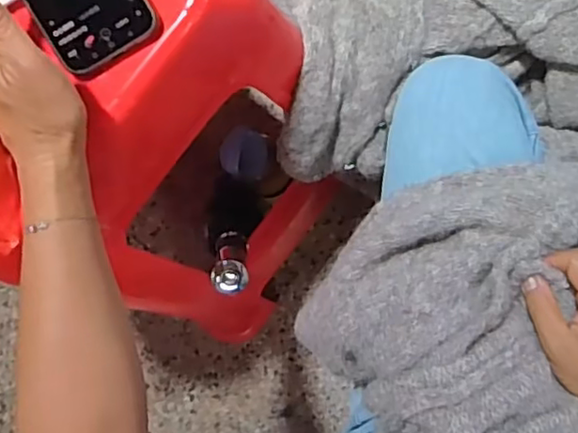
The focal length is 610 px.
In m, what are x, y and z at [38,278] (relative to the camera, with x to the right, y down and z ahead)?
(-0.155, 0.039, 0.417)

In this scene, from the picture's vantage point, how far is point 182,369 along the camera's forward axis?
3.043 ft

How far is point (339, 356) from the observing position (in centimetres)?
47.4

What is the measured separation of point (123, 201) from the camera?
0.54 metres

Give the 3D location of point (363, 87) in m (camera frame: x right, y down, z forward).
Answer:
(0.078, -0.132, 0.612)

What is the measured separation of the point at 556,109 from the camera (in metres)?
0.59

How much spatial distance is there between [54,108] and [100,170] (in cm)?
12.7

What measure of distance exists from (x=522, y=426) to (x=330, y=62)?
14.94 inches

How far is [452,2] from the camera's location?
1.932ft

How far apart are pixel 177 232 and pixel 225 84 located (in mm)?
454

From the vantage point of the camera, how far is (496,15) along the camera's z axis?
0.57 meters

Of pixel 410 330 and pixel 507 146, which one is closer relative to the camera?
pixel 410 330

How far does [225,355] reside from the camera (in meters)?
0.91

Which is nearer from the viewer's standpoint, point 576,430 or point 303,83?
point 576,430

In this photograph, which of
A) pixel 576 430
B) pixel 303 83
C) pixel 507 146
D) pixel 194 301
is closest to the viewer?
pixel 576 430

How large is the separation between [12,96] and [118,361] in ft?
0.58

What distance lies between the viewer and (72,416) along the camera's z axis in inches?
15.71

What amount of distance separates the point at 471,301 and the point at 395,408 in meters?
0.10

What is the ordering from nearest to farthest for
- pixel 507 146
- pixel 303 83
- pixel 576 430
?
pixel 576 430, pixel 507 146, pixel 303 83

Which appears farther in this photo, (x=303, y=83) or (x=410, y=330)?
(x=303, y=83)

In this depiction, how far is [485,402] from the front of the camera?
1.318 ft

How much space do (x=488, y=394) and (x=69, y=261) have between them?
0.953ft

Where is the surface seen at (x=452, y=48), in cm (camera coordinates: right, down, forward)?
(16.6, -17.1, 59.1)
